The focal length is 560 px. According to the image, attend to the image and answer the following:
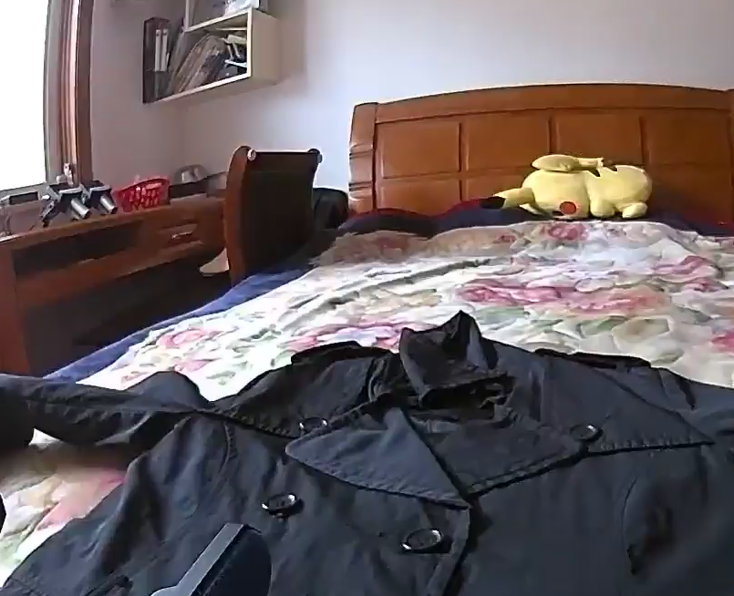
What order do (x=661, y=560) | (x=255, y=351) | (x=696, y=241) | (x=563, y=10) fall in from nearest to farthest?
(x=661, y=560) → (x=255, y=351) → (x=696, y=241) → (x=563, y=10)

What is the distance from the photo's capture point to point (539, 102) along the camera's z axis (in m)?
1.794

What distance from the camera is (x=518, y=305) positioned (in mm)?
879

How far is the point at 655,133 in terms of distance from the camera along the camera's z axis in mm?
1648

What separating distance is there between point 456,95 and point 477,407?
1665mm

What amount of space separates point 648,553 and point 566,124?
176.8cm

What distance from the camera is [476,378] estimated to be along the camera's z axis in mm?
494

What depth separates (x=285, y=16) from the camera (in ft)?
6.990

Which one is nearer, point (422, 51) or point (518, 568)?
point (518, 568)

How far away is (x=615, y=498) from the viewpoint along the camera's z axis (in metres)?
0.290

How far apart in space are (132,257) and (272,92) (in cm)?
96.6

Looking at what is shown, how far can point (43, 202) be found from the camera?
1583mm

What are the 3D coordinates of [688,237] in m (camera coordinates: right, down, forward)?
(0.851, -0.186, 1.330)

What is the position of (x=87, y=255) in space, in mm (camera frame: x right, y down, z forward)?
(-819, -142, 1483)

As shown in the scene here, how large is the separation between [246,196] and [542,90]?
1.071m

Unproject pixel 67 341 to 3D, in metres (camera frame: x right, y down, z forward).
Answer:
(-0.859, 0.090, 1.425)

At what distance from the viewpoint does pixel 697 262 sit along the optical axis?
3.458 ft

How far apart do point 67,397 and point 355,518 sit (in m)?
0.313

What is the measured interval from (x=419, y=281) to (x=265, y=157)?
586 mm

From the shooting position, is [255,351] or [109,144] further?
[109,144]

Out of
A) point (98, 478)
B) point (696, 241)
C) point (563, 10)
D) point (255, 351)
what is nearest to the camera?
point (98, 478)

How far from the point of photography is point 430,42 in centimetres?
195.3

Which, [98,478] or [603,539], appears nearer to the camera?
[603,539]
